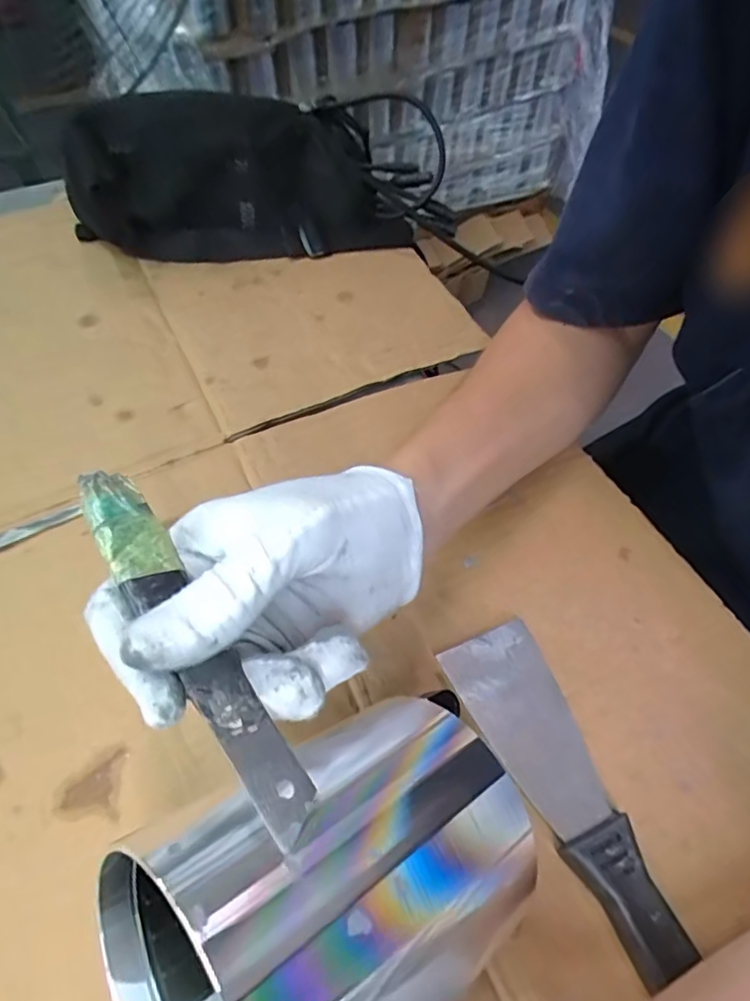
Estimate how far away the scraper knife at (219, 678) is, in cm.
18.2
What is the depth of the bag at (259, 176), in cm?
43.0
